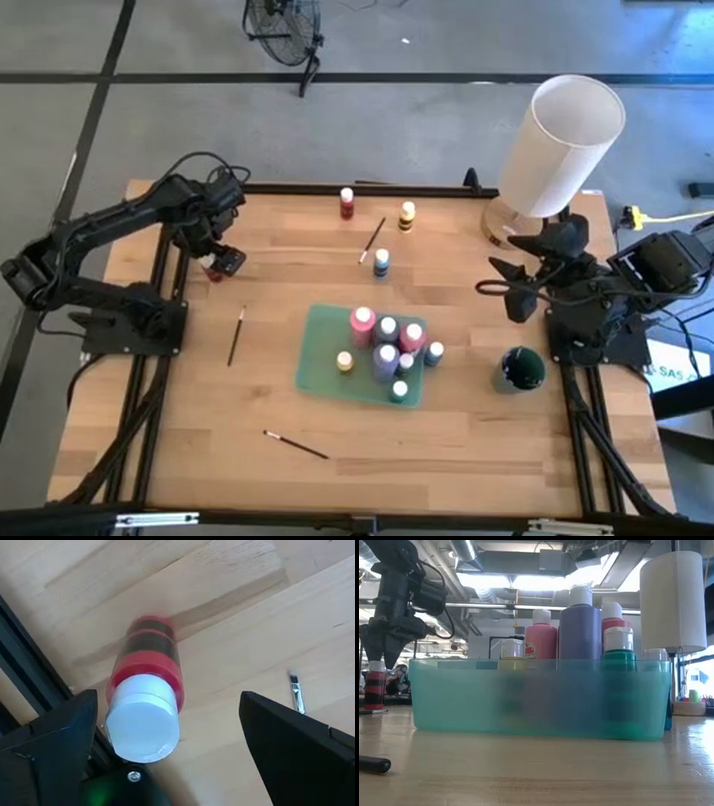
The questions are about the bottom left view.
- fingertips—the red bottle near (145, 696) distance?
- 13 millimetres
